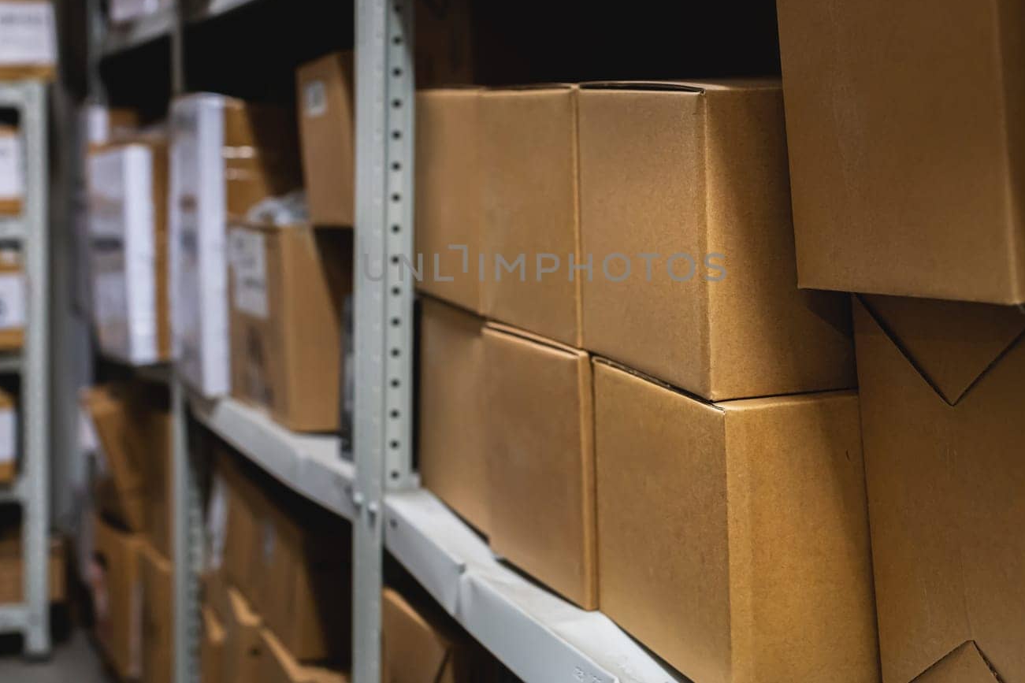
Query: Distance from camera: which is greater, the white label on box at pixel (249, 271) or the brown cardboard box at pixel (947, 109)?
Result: the white label on box
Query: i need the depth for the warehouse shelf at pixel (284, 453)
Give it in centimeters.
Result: about 239.0 centimeters
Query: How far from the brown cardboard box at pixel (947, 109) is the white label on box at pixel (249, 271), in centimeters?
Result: about 147.8 centimeters
